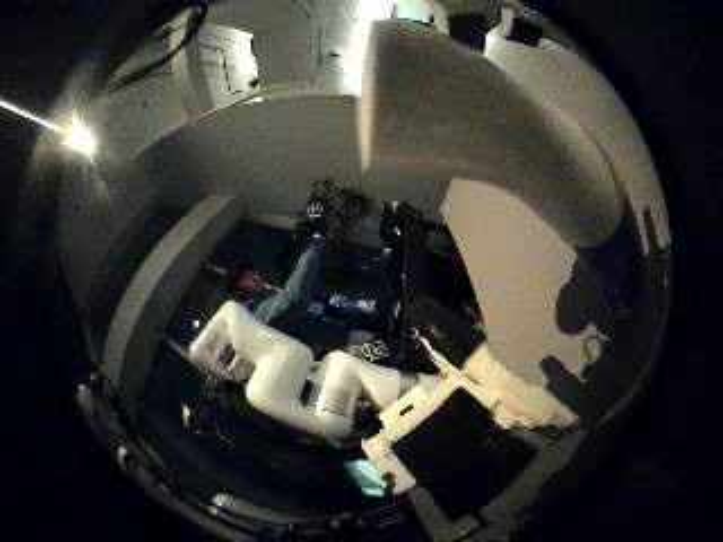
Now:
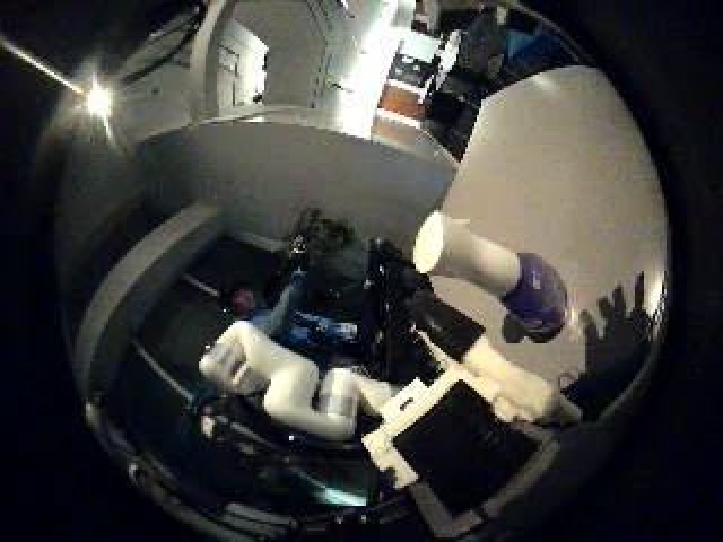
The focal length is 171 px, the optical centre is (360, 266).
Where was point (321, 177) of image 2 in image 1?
[330, 145]
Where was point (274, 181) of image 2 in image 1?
[282, 158]
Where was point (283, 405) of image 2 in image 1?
[265, 397]
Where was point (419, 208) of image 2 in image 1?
[440, 167]
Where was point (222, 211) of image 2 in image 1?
[236, 197]
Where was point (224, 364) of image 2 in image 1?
[213, 349]
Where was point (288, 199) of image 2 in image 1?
[299, 174]
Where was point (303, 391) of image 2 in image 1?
[288, 382]
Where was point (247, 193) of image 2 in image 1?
[258, 174]
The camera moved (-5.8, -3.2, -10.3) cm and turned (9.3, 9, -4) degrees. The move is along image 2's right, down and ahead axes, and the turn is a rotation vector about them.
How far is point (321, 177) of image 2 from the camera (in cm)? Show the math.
Same point in image 1: (330, 145)
Lens distortion: too large to triangulate
Estimated depth ~ 179.9 cm
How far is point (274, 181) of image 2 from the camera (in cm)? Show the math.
Same point in image 1: (282, 158)
Lens distortion: too large to triangulate
Estimated depth ~ 193.9 cm
